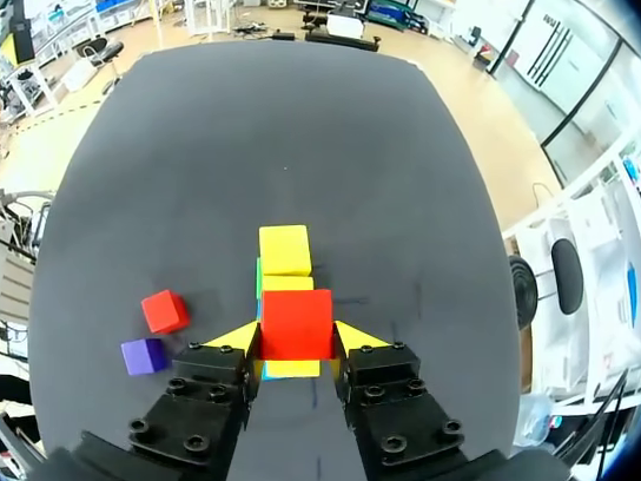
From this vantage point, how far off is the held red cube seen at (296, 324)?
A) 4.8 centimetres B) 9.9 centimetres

B

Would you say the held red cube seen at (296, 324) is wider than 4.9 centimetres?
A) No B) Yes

A

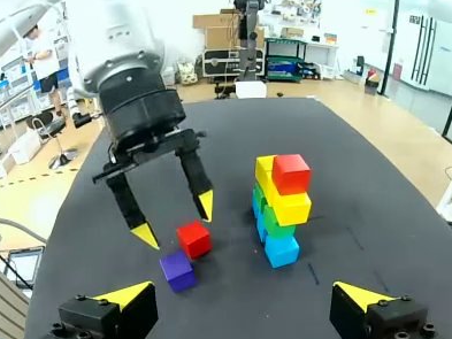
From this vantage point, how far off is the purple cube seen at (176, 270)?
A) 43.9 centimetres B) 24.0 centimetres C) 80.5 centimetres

B

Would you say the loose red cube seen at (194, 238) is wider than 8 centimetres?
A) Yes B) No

B

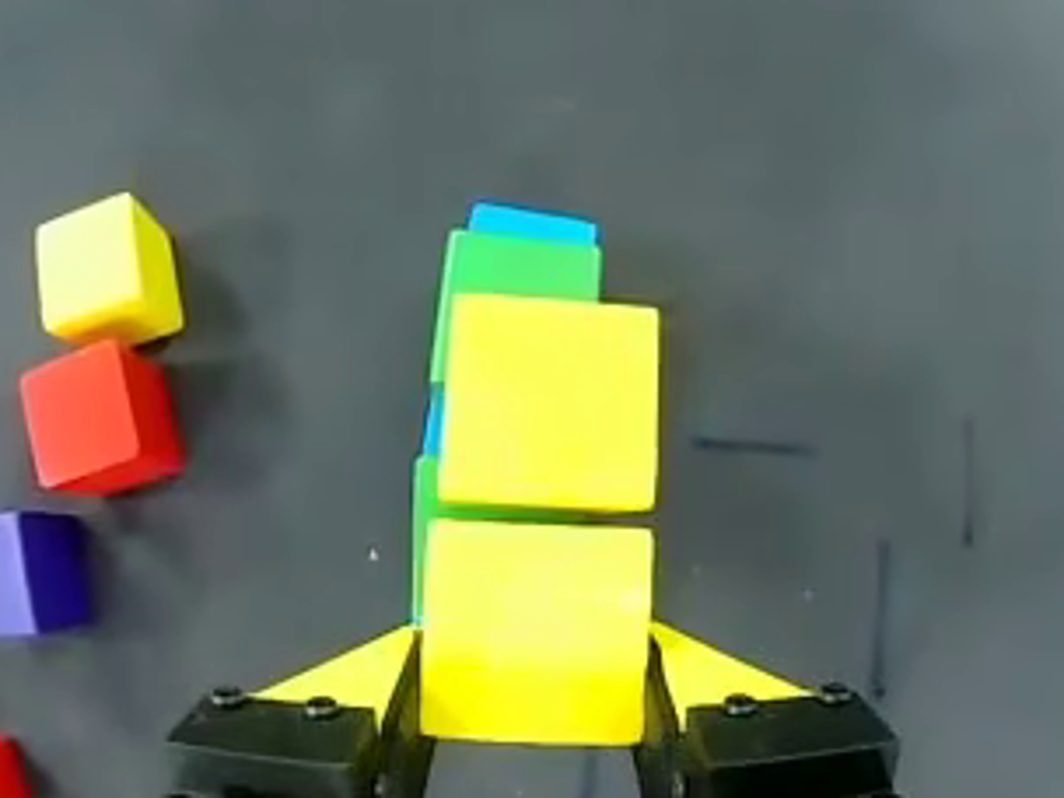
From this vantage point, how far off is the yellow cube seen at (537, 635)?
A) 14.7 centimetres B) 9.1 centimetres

B

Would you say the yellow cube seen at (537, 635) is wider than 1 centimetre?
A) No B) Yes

B

